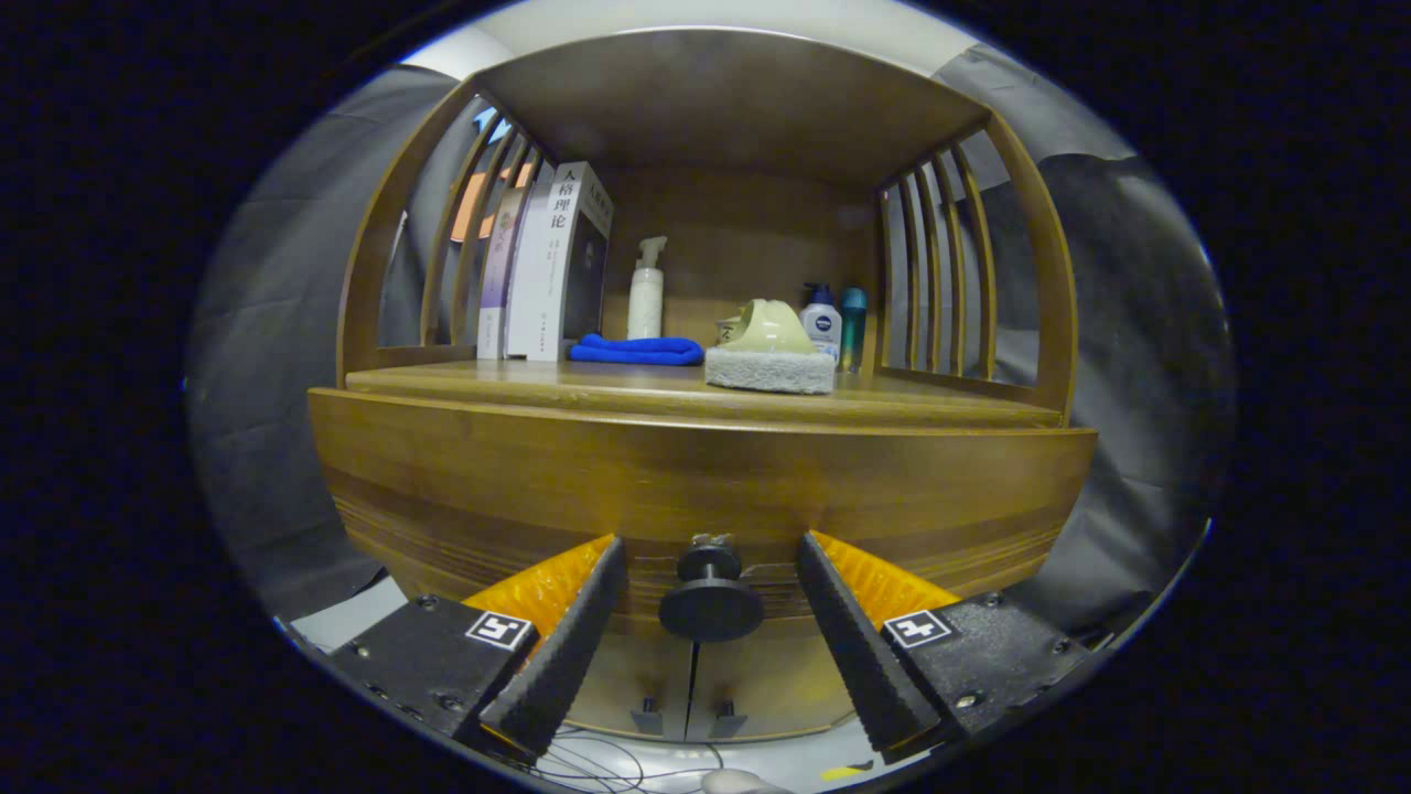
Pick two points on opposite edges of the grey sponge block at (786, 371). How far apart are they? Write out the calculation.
Physical span ~ 6.7 cm
Endpoints: (704, 368), (834, 373)
Span in pixels = sqrt((834 - 704)**2 + (373 - 368)**2) = 130 px
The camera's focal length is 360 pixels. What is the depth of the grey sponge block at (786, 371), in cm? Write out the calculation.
Distance from the camera = focal length * physical span / span in pixels = 360 * 6.7 / 130 = 18.6 cm
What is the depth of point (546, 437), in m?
0.146
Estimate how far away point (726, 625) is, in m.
0.120
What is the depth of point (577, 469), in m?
0.149
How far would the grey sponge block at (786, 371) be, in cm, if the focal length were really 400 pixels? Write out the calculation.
Distance from the camera = focal length * physical span / span in pixels = 400 * 6.7 / 130 = 20.6 cm
